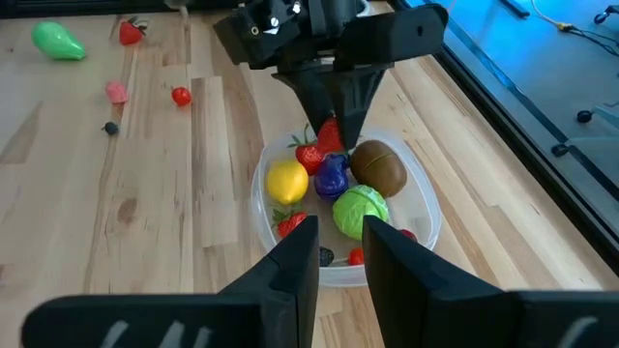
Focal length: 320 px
the lemon est. width	42 mm
the green ball @ (362, 202) observed depth	295 mm
